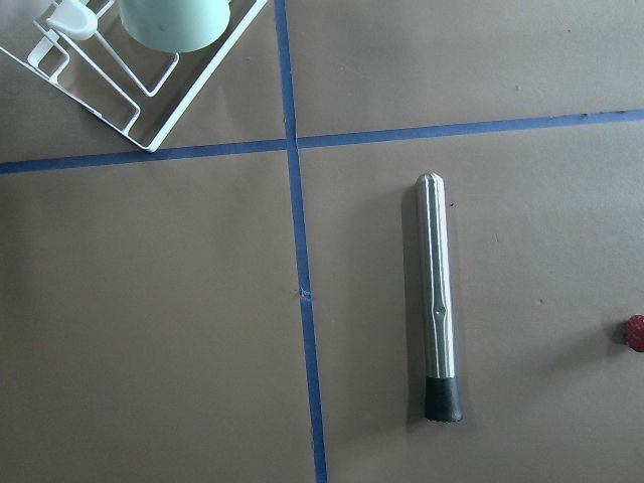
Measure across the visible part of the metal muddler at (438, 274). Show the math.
Physical size ≈ 20.6 cm
Edge pixels: (434, 173), (444, 420)
Apparent size = √((444 − 434)² + (420 − 173)²) = 247 px
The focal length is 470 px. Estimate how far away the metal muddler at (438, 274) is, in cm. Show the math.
Distance from the camera = focal length × physical size ÷ apparent size = 470 × 20.6 ÷ 247 = 39.2 cm
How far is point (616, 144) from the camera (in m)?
0.420
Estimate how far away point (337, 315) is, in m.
0.410
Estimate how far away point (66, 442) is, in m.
0.400
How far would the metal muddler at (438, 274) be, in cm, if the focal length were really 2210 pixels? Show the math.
Distance from the camera = focal length × physical size ÷ apparent size = 2210 × 20.6 ÷ 247 = 184.3 cm
